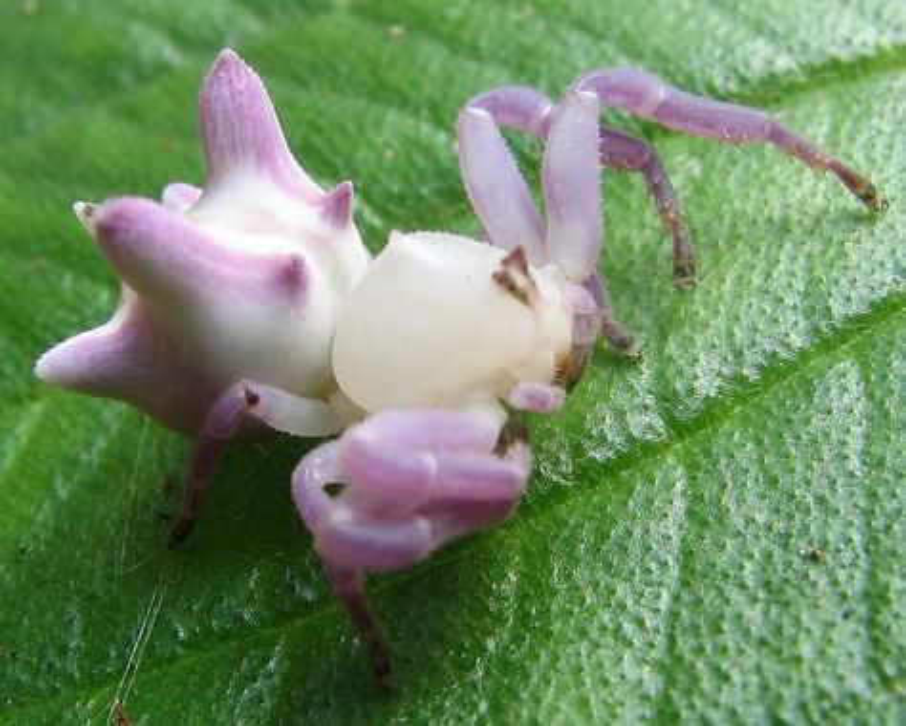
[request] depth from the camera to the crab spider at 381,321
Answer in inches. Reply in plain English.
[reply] Looks like 1.2 inches.
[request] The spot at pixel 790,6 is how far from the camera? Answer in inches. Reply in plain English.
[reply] Depth: 1.5 inches.
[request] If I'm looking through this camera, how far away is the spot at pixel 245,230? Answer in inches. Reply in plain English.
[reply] 1.2 inches.
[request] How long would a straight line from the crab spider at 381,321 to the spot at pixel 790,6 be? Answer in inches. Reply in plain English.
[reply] About 0.4 inches apart.
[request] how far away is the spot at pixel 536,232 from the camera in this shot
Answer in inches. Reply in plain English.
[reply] Somewhere near 1.3 inches.
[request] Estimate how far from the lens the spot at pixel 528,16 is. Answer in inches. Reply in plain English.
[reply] I'd say 1.6 inches.
